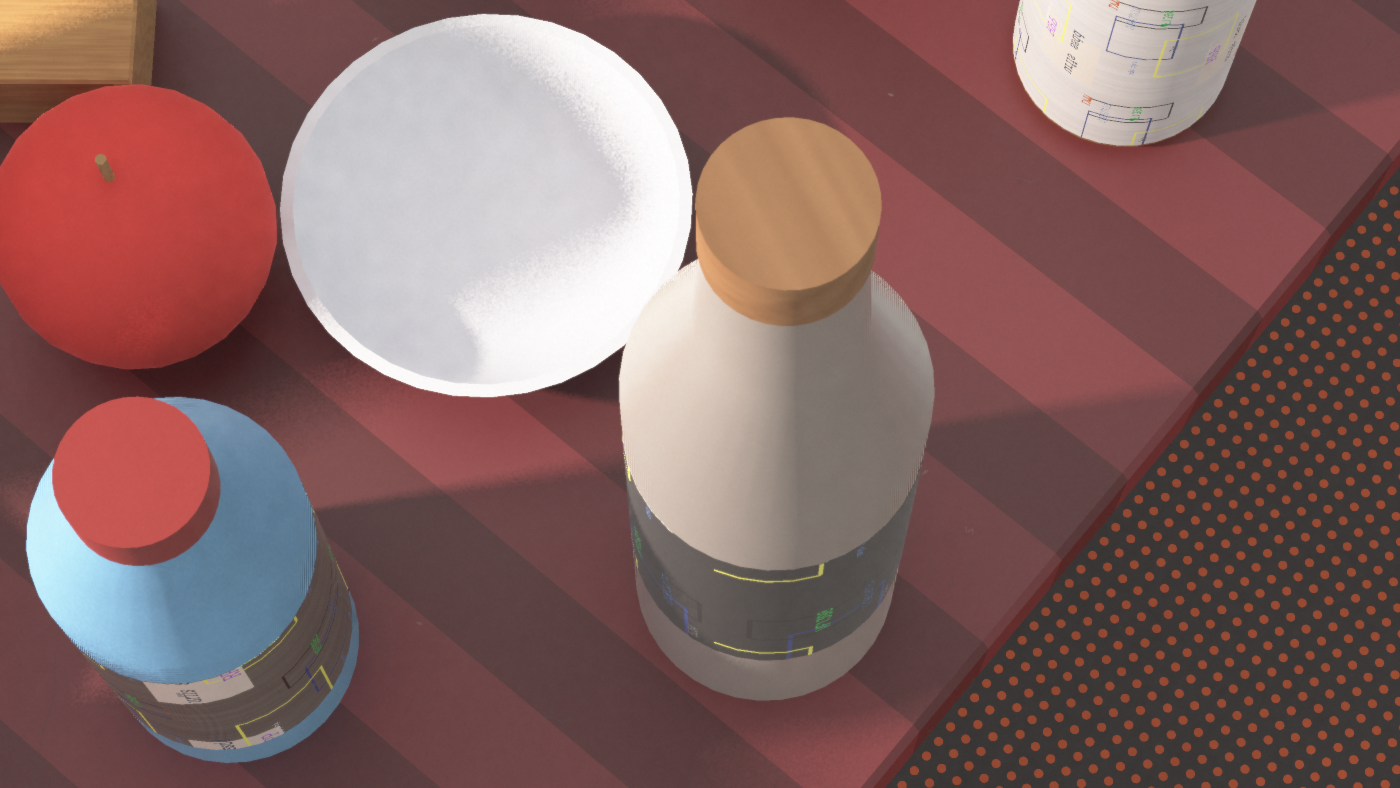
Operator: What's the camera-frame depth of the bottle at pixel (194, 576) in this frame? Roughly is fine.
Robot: 23 inches.
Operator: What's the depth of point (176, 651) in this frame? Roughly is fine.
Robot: 24 inches.
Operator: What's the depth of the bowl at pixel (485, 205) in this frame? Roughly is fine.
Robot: 29 inches.
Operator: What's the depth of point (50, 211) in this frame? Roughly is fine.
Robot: 27 inches.
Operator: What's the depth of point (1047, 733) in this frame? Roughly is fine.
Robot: 53 inches.
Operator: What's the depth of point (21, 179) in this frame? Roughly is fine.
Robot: 27 inches.
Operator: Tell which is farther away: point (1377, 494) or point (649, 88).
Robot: Point (1377, 494).
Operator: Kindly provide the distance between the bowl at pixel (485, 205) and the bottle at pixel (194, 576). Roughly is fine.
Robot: 7 inches.
